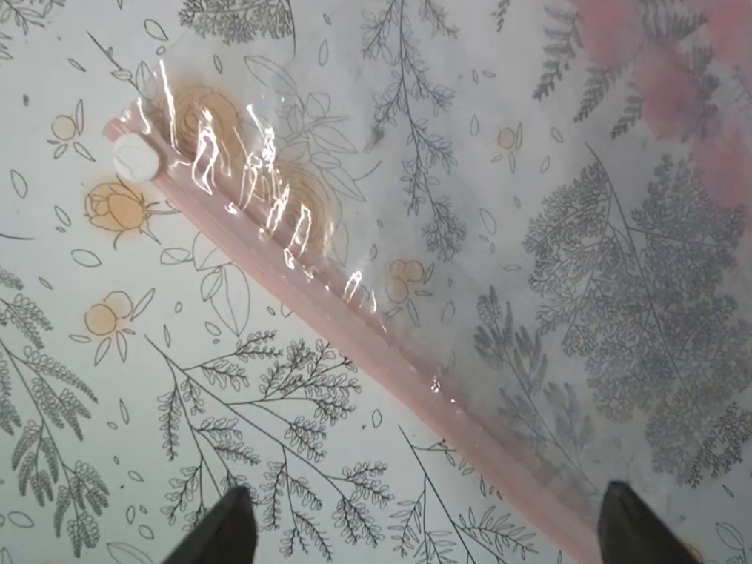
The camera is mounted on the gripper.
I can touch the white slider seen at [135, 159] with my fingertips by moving 99 mm to the left, 32 mm up and 98 mm forward.
